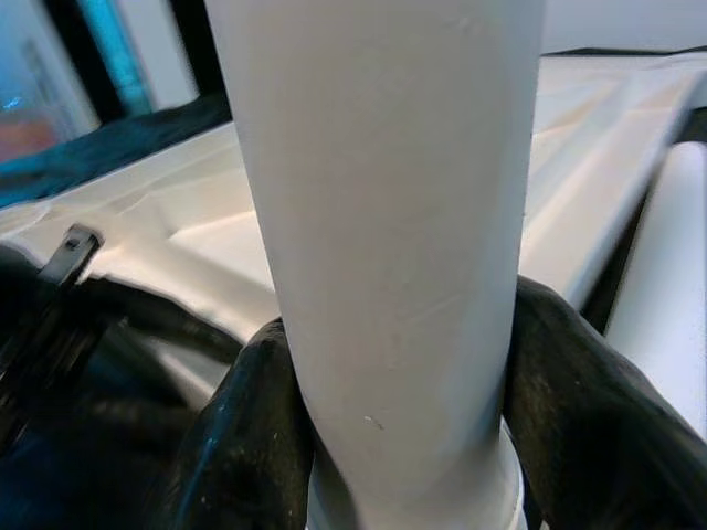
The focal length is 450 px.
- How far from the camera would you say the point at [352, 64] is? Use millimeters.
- 49 millimeters
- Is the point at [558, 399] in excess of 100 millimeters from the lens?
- nope
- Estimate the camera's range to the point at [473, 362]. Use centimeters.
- 6.3 centimeters
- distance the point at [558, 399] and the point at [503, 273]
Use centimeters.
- 1.9 centimeters
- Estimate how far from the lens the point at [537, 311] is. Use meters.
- 0.070 meters
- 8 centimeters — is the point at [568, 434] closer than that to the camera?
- yep
